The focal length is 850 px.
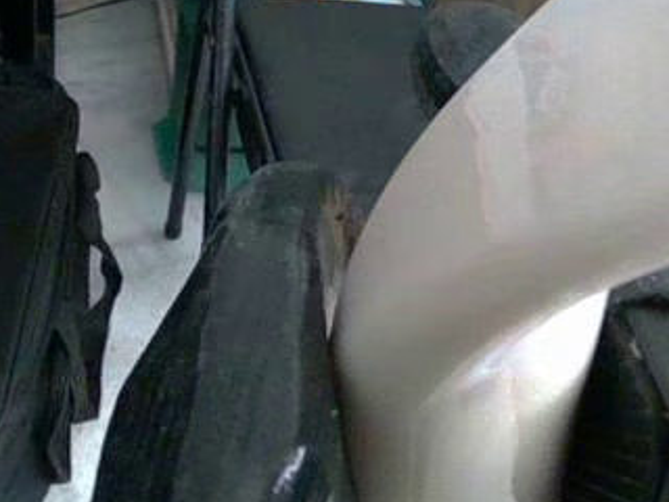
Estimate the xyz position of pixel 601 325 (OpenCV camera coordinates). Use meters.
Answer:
(0.020, 0.006, 0.064)

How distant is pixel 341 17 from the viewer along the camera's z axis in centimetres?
84.1

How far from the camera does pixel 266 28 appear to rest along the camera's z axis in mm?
789

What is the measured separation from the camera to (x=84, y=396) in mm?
838

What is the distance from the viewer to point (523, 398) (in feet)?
0.208

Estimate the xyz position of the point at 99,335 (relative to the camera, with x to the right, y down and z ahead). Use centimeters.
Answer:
(-24.8, 8.9, 88.4)

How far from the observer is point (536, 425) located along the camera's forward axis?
0.215 feet

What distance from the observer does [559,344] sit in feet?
0.203

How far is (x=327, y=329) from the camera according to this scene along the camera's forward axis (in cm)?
6.8

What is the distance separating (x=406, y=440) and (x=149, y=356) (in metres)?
0.022

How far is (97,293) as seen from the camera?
101.5cm

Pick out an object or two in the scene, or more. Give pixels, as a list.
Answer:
- marble floor (120,243)
- pale curved dustpan handle (590,149)
